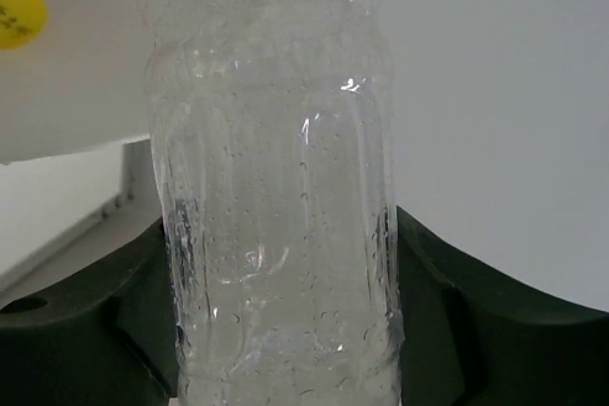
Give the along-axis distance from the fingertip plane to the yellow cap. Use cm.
8.8 centimeters
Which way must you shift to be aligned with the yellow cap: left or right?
left
